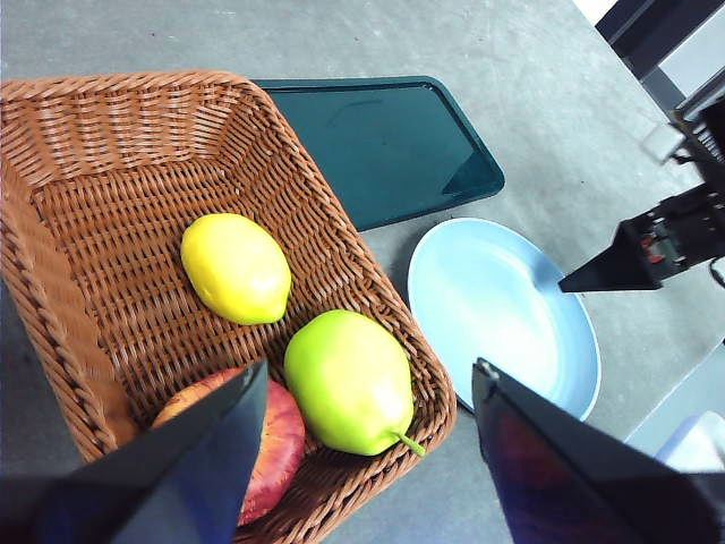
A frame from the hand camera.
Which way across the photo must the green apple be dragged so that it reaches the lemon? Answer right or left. Left
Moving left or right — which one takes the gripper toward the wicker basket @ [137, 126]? Left
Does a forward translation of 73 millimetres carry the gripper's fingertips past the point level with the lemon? No
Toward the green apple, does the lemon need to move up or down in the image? Down
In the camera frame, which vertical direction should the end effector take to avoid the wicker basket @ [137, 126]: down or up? Down
